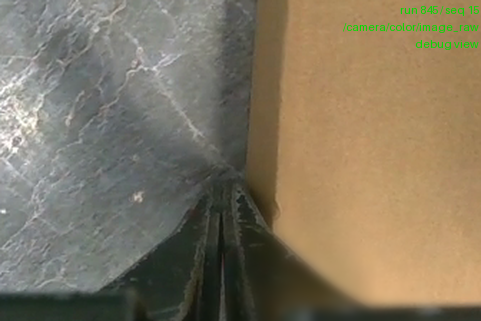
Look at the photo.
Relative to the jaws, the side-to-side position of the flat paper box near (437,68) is 4.8 centimetres to the right.
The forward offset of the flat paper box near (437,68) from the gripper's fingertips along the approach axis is 0.7 centimetres.
